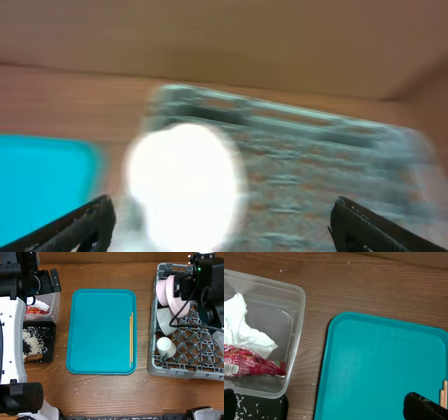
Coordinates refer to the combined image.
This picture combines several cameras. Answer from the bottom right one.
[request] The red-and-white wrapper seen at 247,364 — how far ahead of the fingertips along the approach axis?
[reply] 8.0 inches
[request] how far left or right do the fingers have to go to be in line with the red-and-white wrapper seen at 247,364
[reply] 5.4 inches left
